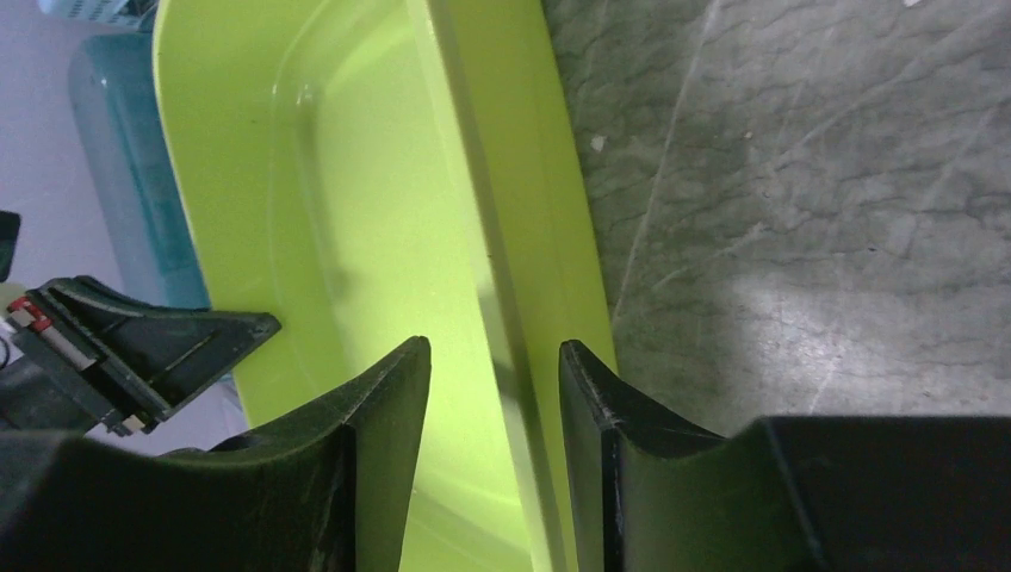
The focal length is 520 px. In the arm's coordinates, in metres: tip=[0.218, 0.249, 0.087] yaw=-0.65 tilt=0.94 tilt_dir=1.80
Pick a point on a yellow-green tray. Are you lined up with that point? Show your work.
Yellow-green tray: pixel (366, 119)
Going straight down, the gripper lands at: (494, 348)
Offset right in the image ≈ -0.182 m
Offset up in the image ≈ 0.060 m
Image right, in the arm's axes = (cos(yaw), sin(yaw)) = (cos(-0.65), sin(-0.65)) = (0.796, -0.605)
Image up, in the arm's axes = (-sin(yaw), cos(yaw)) = (0.605, 0.796)
Move = offset right × image right + offset up × image up = -0.182 × (0.796, -0.605) + 0.060 × (0.605, 0.796) = (-0.109, 0.158) m
Target = tip + move = (0.218, 0.249) + (-0.109, 0.158) = (0.109, 0.407) m
Length of the move = √((-0.109)² + 0.158²) = 0.192 m
Lined up (within 0.02 m)? 0.192 ≥ 0.02, so no
